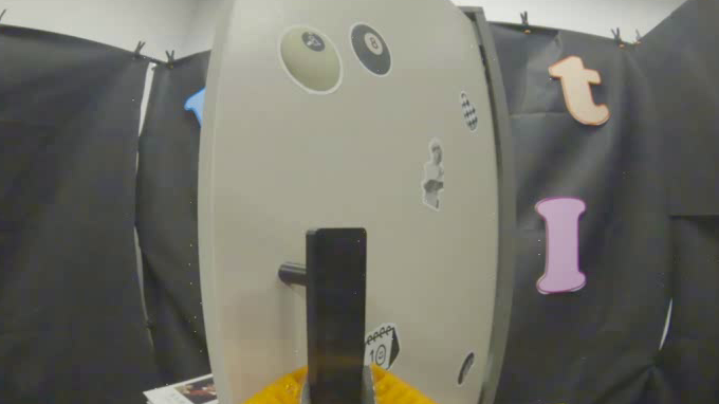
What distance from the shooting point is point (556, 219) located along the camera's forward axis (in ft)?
2.898

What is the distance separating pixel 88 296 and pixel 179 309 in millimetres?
323

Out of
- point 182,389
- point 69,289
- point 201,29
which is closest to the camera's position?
point 182,389

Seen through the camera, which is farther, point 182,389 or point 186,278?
point 186,278

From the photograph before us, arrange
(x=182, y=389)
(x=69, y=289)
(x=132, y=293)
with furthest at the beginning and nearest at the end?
(x=132, y=293) > (x=69, y=289) > (x=182, y=389)

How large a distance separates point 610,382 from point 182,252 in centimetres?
153.3

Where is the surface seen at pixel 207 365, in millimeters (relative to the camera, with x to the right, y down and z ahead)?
(-505, 614, 953)

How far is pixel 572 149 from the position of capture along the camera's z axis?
0.892 metres

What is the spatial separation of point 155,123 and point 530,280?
139.6 centimetres

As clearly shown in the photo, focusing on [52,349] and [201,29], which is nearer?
[52,349]

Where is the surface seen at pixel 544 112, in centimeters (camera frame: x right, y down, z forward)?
(56.0, -32.7, 92.2)

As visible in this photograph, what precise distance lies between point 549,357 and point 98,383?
4.812 feet

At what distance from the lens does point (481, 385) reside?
389 millimetres

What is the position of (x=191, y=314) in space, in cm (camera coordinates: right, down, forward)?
(-54.5, 40.9, 97.6)

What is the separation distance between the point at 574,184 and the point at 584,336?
1.733 ft

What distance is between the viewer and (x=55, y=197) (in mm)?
764

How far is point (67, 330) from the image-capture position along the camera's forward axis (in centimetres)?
71.4

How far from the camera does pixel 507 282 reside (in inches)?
15.64

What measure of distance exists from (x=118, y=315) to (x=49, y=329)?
27.1cm

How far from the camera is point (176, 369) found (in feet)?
3.181

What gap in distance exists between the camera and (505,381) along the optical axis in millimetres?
859

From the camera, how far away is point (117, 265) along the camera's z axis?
3.046ft
